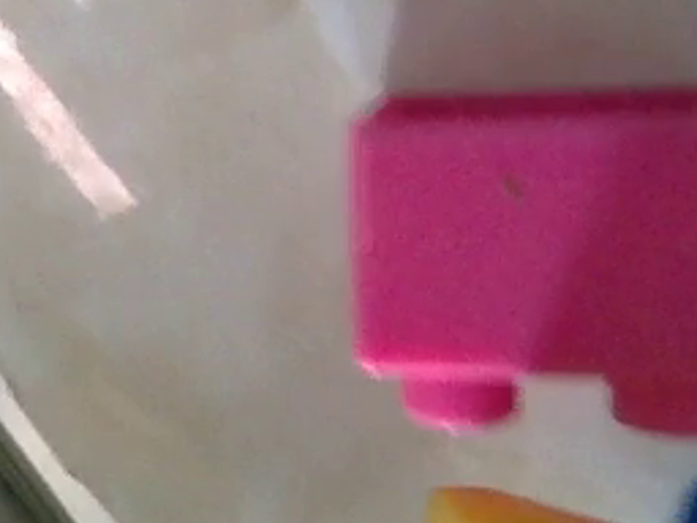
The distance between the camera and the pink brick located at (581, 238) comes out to 8.1 cm.
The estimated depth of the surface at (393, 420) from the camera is 11.8 cm.
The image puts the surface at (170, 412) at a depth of 12.1 cm.
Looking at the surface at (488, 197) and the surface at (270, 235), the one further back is the surface at (270, 235).
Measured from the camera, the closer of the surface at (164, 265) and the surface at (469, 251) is the surface at (469, 251).
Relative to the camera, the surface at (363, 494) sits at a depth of 12.0 cm.
